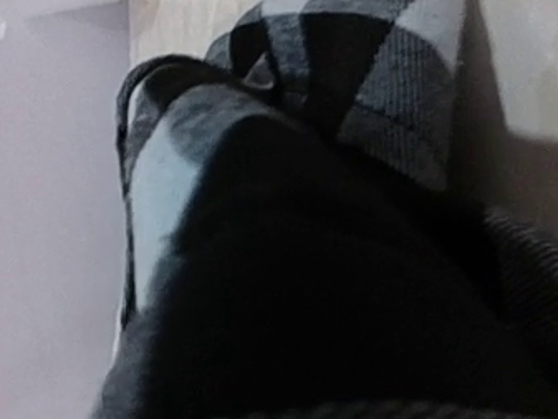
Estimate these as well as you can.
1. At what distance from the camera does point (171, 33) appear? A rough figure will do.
That's 38 centimetres.
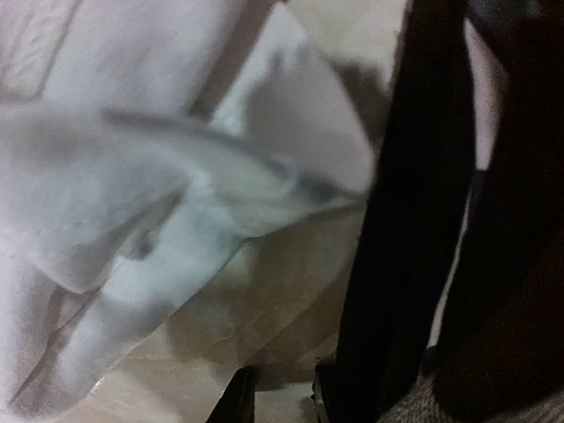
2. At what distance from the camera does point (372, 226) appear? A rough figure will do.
That's 8 centimetres.
